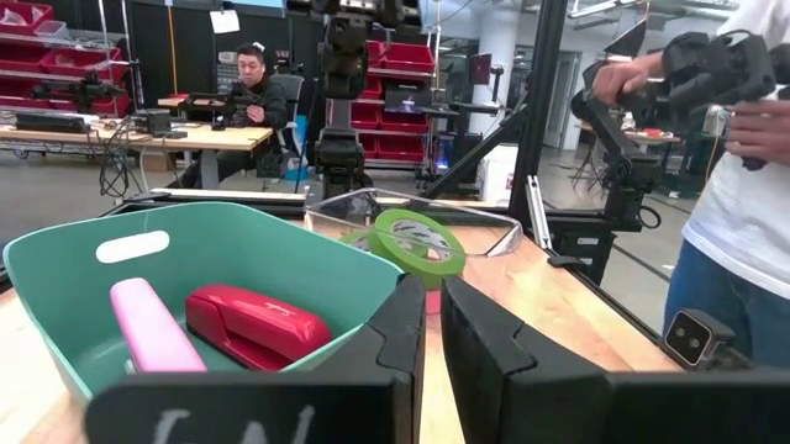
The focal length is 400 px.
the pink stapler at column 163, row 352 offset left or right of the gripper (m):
0.166 to the left
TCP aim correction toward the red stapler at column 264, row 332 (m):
0.121 to the left and 0.139 down
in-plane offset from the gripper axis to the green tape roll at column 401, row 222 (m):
0.007 to the left and 0.116 down
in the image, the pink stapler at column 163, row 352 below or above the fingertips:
below
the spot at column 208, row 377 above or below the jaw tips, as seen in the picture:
below
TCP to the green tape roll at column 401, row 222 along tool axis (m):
0.387
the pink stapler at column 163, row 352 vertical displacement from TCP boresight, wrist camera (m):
0.113 down
